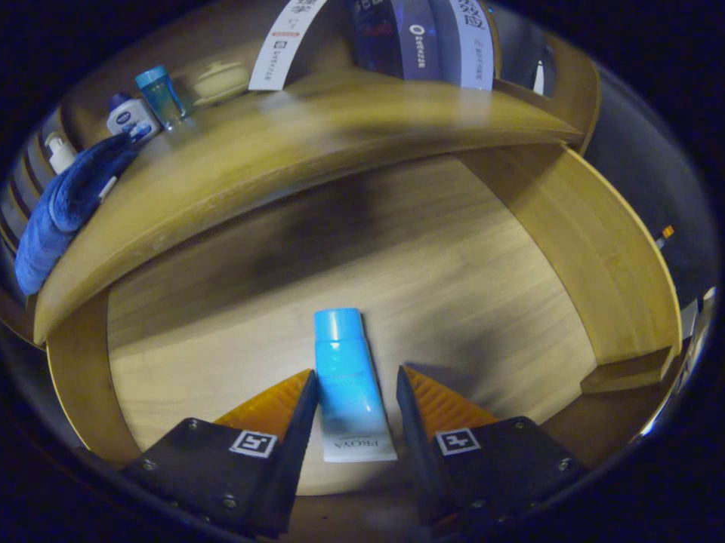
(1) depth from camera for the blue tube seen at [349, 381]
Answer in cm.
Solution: 13.7 cm
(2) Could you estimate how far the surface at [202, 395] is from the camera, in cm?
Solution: 14.9 cm
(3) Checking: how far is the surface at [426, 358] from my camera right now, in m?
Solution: 0.156 m
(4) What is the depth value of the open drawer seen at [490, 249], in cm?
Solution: 19.3 cm
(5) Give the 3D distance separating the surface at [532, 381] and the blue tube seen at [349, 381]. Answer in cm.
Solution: 13.6 cm
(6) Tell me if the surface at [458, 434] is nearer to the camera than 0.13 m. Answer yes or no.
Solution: Yes
